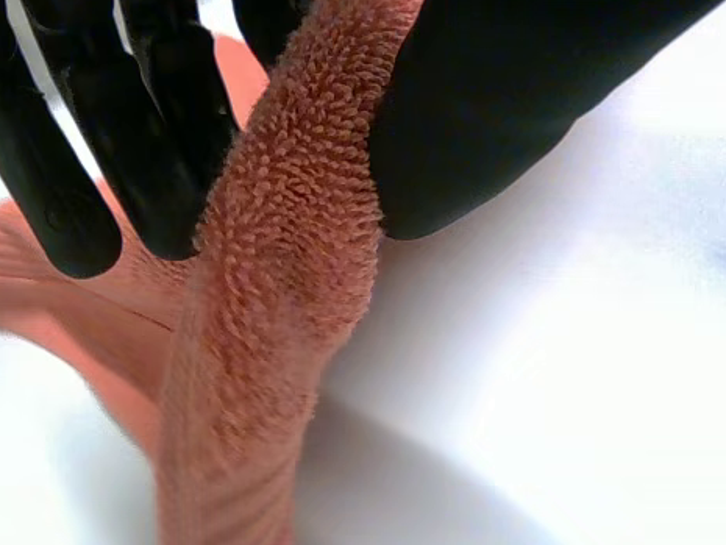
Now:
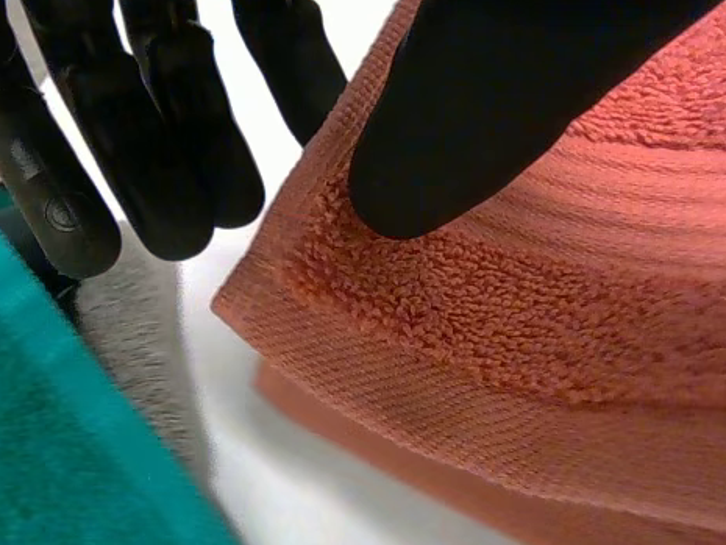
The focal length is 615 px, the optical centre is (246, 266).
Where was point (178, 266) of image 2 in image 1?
out of view
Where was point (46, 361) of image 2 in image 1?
out of view
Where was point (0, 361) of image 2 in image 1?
out of view
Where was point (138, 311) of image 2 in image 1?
out of view
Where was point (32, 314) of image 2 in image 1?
out of view
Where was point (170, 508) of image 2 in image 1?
out of view
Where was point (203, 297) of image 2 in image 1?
out of view
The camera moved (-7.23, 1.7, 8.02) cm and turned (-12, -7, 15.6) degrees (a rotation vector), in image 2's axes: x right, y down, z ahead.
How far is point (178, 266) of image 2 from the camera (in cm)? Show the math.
In image 1: out of view, so can't triangulate
Depth by eye ≈ 26.3 cm
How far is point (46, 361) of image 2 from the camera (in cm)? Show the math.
In image 1: out of view, so can't triangulate
Depth by eye ≈ 17.6 cm
